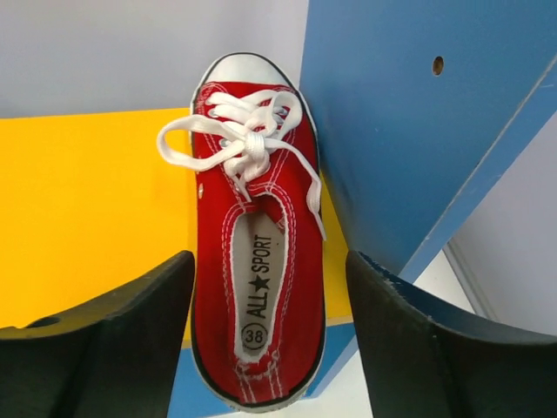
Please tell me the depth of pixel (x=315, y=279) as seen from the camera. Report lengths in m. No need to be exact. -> I'd say 0.15 meters.
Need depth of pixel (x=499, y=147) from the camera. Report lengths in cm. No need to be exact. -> Roughly 10 centimeters from the viewpoint.
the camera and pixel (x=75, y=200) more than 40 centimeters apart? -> no
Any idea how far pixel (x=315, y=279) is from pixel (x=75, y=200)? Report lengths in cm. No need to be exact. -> Just about 17 centimeters.
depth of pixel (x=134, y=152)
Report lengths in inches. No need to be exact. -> 10 inches, roughly.
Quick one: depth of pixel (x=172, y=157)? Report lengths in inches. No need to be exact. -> Looks like 7 inches.
